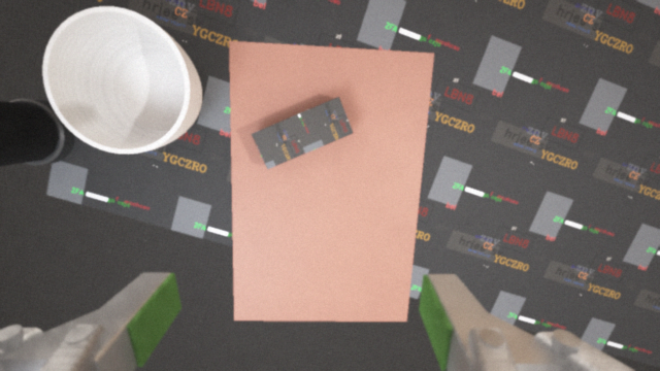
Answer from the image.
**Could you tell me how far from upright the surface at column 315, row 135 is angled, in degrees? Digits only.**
90

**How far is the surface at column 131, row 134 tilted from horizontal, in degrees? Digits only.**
74

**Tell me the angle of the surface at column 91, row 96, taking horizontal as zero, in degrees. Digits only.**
77

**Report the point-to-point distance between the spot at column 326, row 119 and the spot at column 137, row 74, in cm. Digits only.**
27.0

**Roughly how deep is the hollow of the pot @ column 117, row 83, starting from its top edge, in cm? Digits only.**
9.4

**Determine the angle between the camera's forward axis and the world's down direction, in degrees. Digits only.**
11

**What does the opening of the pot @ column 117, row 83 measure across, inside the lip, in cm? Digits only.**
14.6

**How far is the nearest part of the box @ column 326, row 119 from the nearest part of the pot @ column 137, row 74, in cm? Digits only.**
7.1

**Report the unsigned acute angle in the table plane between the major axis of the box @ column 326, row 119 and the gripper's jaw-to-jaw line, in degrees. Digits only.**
23

